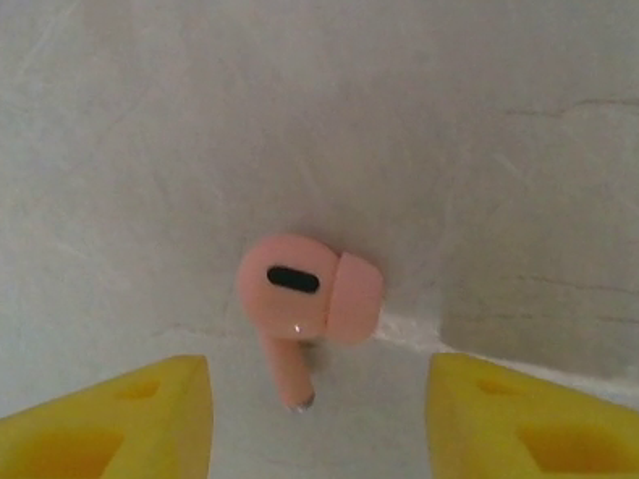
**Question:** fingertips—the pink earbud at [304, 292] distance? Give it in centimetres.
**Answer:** 1.4

